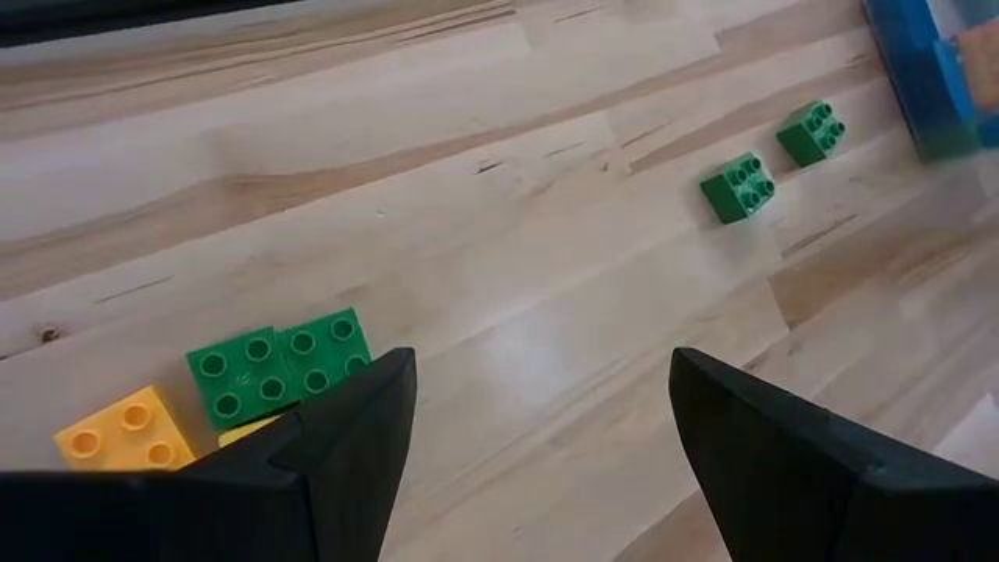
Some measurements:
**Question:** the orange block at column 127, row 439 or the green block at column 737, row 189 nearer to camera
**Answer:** Going with the orange block.

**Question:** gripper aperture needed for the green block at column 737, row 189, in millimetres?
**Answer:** Probably around 38 millimetres.

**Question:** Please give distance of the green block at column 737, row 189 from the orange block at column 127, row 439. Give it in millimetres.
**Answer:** My estimate is 328 millimetres.

